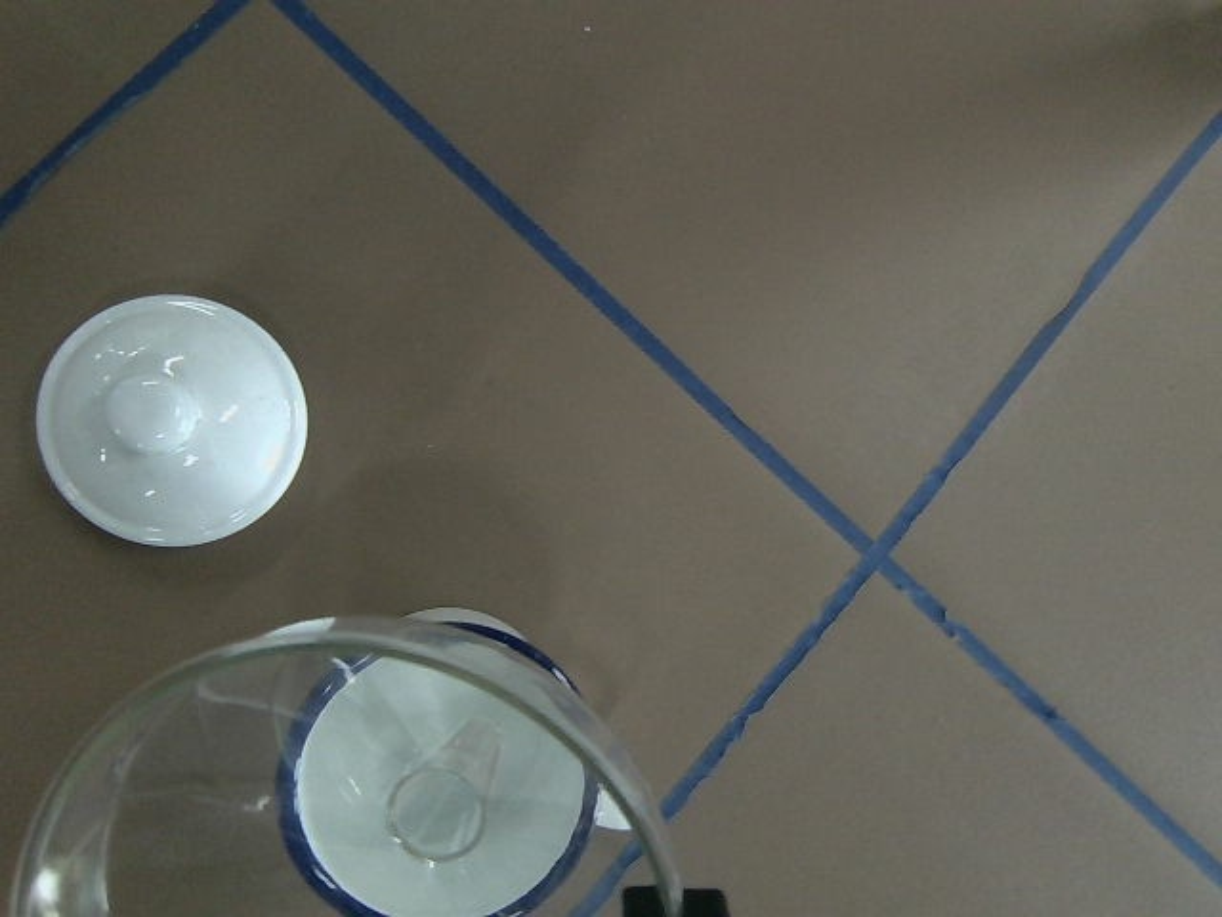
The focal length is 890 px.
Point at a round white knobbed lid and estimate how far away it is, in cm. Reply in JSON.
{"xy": [172, 402], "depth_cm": 37.0}
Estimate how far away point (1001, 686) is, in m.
0.456
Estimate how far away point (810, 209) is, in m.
0.450
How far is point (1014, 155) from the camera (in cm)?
47.2
